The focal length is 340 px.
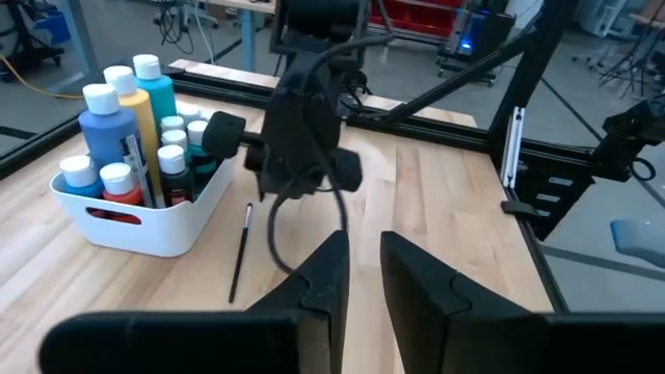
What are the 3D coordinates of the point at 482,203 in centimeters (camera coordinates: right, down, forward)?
(24.6, 2.2, 56.1)

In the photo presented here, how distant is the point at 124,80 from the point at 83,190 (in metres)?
0.126

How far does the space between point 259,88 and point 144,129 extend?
0.390 meters

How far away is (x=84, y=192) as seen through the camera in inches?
13.29

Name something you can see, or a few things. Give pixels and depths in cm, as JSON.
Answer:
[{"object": "white tray", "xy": [156, 234], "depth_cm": 35.6}, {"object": "black frame rail", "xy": [447, 131], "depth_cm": 72.1}]

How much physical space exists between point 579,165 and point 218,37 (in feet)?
12.080

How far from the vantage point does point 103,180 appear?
1.085 ft

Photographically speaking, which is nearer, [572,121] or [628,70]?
[572,121]

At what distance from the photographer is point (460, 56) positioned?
3.902 meters

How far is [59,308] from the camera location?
323 mm

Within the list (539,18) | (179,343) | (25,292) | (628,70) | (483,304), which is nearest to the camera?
(179,343)

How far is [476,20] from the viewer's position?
366.5cm

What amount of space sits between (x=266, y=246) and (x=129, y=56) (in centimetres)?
324.7

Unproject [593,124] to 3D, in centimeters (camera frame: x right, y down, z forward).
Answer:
(243.0, -62.2, 313.0)

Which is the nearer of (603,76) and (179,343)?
(179,343)

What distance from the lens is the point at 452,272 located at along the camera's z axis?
75mm

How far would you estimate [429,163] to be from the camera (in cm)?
63.8

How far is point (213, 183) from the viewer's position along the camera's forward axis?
42.9 cm
